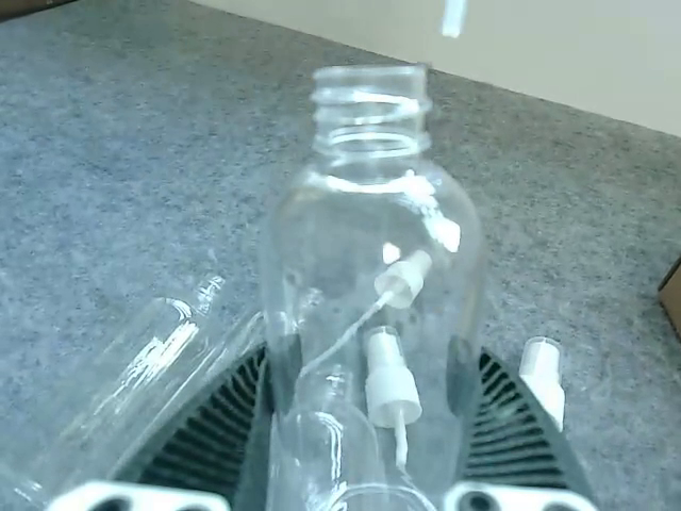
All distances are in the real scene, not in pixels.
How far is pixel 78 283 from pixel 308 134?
19.6cm

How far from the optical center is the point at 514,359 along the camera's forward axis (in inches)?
9.09

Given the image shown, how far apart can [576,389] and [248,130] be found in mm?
290

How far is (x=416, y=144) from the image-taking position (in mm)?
358

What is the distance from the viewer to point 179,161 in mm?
346

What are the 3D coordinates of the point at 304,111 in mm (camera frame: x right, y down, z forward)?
(-40, -121, 403)

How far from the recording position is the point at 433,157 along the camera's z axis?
14.03 inches

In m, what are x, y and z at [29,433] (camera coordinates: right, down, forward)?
(-0.135, 0.074, 0.199)

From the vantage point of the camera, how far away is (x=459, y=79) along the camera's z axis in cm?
45.1

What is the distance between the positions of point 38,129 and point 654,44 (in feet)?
1.552

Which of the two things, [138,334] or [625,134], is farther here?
[625,134]

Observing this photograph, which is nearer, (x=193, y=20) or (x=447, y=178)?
(x=447, y=178)

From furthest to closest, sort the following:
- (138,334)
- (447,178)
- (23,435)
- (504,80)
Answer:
(504,80)
(447,178)
(138,334)
(23,435)

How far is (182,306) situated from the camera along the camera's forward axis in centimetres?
25.1

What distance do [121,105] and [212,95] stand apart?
74 mm

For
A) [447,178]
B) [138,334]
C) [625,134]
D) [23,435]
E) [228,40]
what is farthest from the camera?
[228,40]

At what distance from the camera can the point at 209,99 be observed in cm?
41.4

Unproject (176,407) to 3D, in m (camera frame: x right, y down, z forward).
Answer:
(-0.077, 0.066, 0.209)

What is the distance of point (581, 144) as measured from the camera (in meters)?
0.371

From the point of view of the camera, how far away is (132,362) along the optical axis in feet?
0.740

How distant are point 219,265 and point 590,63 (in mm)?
333

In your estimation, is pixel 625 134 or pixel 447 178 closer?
pixel 447 178

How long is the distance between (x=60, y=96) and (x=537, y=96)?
1.362 feet
